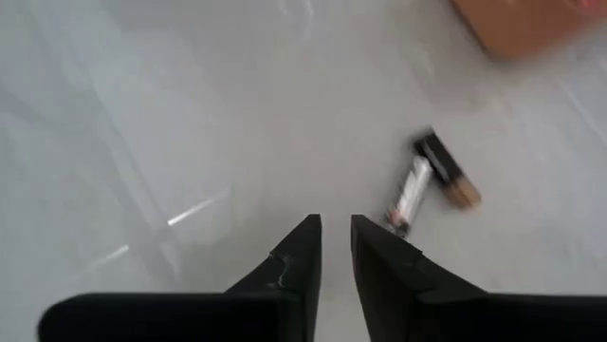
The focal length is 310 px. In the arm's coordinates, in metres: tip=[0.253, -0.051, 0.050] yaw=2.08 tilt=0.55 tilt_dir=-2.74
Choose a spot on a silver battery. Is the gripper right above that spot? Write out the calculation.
Silver battery: at (401, 214)
Where the gripper would land: (318, 227)
Error right in the picture ≈ 0.043 m
Error up in the picture ≈ 0.007 m
Picture right, in the arm's axes = (cos(yaw), sin(yaw)) = (cos(2.08), sin(2.08)) = (-0.487, 0.873)
Picture up, in the arm's axes = (-sin(yaw), cos(yaw)) = (-0.873, -0.487)
Move = error right × picture right + error up × picture up = 0.043 × (-0.487, 0.873) + 0.007 × (-0.873, -0.487) = (-0.027, 0.034) m
New position = tip + move = (0.253, -0.051) + (-0.027, 0.034) = (0.226, -0.017) m
Length of the move = √((-0.027)² + 0.034²) = 0.043 m
Lined up (within 0.02 m)? 0.043 ≥ 0.02, so no
